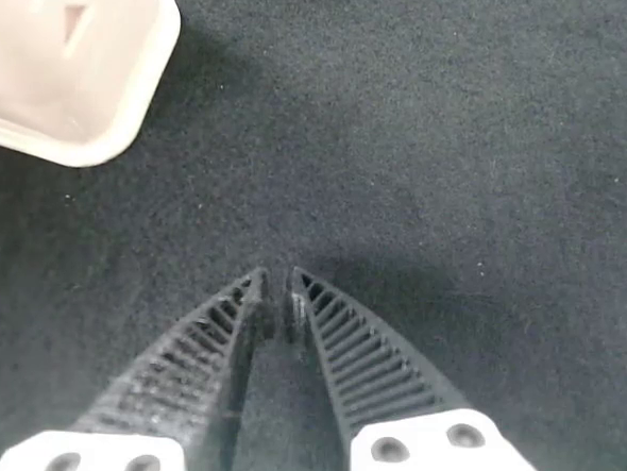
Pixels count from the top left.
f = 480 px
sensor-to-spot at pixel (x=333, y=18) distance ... 158 millimeters.
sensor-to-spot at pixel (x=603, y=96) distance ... 155 millimeters.
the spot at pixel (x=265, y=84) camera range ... 152 millimeters.
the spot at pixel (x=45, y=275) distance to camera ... 137 millimeters.
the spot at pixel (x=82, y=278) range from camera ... 138 millimeters.
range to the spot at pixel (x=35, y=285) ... 137 millimeters.
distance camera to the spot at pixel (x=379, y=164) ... 148 millimeters.
